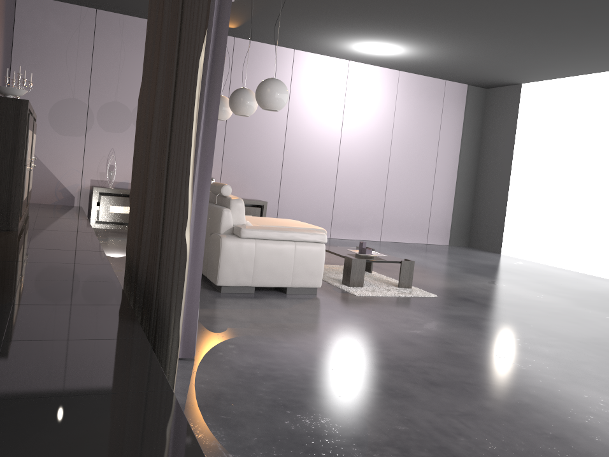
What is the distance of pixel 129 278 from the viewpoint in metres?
3.87

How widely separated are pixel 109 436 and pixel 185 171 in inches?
50.5

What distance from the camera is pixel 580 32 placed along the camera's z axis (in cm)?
655

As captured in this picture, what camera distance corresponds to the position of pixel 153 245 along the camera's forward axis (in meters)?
3.10

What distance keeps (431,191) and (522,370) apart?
722 cm

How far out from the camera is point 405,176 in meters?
10.0

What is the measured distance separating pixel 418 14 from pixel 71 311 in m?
5.44

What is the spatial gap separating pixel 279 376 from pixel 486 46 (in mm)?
6302

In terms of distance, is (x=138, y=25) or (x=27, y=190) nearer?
(x=27, y=190)

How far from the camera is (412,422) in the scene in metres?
2.44

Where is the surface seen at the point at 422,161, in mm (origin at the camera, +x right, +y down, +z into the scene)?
(2130, -1208, 10162)

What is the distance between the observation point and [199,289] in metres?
2.84

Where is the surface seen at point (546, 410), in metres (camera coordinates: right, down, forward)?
(1.16, 0.87, 2.75)

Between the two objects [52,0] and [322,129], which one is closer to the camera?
[52,0]

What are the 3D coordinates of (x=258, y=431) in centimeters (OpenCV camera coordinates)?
(-17, 78, 220)

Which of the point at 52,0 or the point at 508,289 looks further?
the point at 52,0

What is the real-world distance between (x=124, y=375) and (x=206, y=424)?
525 mm

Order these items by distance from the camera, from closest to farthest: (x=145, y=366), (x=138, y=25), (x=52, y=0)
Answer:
1. (x=145, y=366)
2. (x=52, y=0)
3. (x=138, y=25)

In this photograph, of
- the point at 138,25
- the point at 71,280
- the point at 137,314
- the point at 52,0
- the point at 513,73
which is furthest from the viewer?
the point at 513,73

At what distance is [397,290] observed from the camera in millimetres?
5375

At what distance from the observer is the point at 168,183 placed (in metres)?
2.77

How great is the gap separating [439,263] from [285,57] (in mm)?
3992

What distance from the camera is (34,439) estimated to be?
53.3 inches
